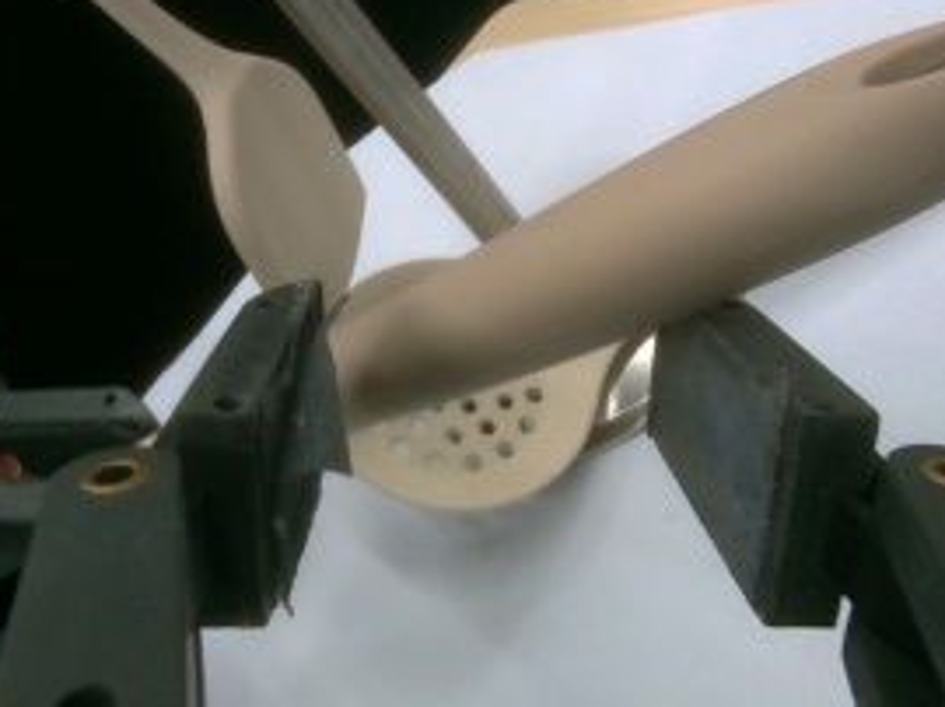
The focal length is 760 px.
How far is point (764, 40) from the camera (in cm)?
37.4
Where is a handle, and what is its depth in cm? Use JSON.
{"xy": [873, 134], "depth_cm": 8.1}
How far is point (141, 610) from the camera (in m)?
0.05
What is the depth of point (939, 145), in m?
0.08
